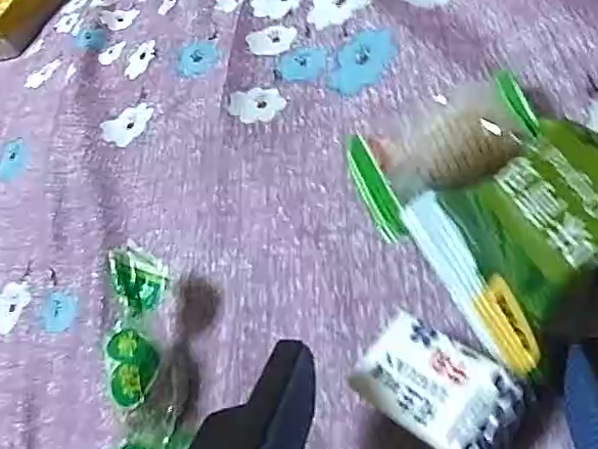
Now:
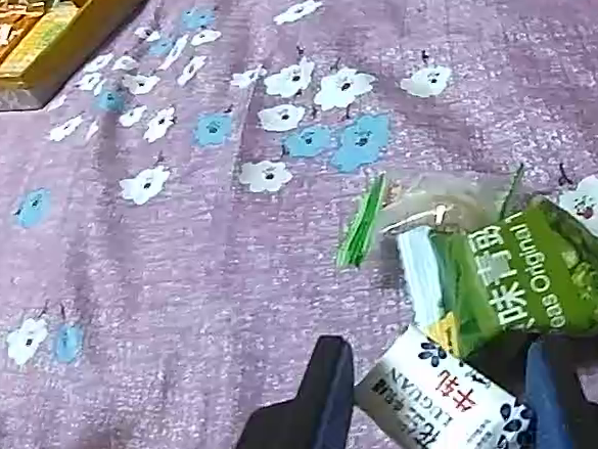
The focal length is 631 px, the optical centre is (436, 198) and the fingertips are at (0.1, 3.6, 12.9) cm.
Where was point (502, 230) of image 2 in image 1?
[534, 162]
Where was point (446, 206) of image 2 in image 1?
[464, 130]
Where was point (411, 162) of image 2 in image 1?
[419, 79]
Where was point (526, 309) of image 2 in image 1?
[594, 241]
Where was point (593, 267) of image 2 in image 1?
out of view
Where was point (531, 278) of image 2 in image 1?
[584, 205]
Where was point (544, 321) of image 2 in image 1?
out of view
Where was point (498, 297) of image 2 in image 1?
[557, 237]
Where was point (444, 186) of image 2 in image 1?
[459, 107]
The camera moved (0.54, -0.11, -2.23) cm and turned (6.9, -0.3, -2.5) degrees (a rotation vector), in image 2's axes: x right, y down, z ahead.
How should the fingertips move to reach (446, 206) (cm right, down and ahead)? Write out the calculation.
Match in image 1: (464, 130)
Lens distortion: small
Without the rotation = (464, 130) rotated by (-6.9, 0.3, 2.5) degrees = (468, 208)
Shift in x = 468 − 446 = 22 px
Pixels from centre = 468 − 436 = 32 px
Depth = (focal length × move right − pixels from centre × move ahead) ÷ shift = (631 × 0.54 − 32 × (-2.23)) ÷ 22 = (340.74 − (-71.36)) ÷ 22 = 412.1 ÷ 22 = 18.7 cm
Right of the camera = (x − centre x) × depth ÷ focal length = (446 − 436) × 18.7 ÷ 631 = 0.3 cm
Down from the camera = (y − centre y) × depth ÷ focal length = (206 − 198) × 18.7 ÷ 631 = 0.2 cm
Offset = (right, down, depth) − fingertips = (0.3, 0.2, 18.7) − (0.1, 3.6, 12.9) = (0.2, -3.4, 5.8) cm
Between the fingers? no
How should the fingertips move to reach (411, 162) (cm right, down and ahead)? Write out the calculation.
Match in image 1: (419, 79)
Lens distortion: small
Without the rotation = (419, 79) rotated by (-6.9, 0.3, 2.5) degrees = (426, 156)
Shift in x = 426 − 411 = 15 px
Pixels from centre = 426 − 436 = -10 px
Depth = (focal length × move right − pixels from centre × move ahead) ÷ shift = (631 × 0.54 − (-10) × (-2.23)) ÷ 15 = (340.74 − 22.3) ÷ 15 = 318.44 ÷ 15 = 21.2 cm
Right of the camera = (x − centre x) × depth ÷ focal length = (411 − 436) × 21.2 ÷ 631 = -0.8 cm
Down from the camera = (y − centre y) × depth ÷ focal length = (162 − 198) × 21.2 ÷ 631 = -1.2 cm
Offset = (right, down, depth) − fingertips = (-0.8, -1.2, 21.2) − (0.1, 3.6, 12.9) = (-0.9, -4.8, 8.3) cm
Between the fingers? no
